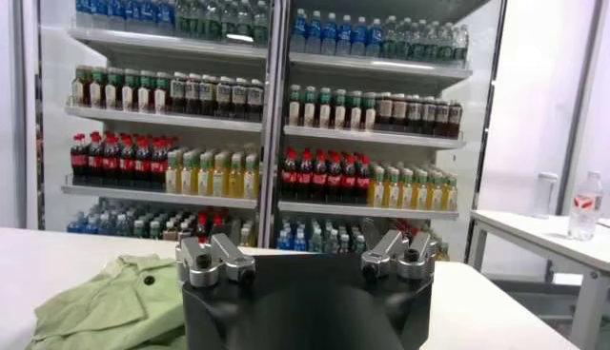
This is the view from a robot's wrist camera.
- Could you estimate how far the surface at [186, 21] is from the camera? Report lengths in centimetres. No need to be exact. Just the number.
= 145
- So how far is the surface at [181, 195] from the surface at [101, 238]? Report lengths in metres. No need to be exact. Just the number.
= 0.80
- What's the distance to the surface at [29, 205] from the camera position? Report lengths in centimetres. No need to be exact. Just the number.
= 206
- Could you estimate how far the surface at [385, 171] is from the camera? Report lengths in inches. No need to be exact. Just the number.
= 62
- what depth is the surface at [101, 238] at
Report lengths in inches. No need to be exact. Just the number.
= 26
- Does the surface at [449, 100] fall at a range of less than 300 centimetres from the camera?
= yes
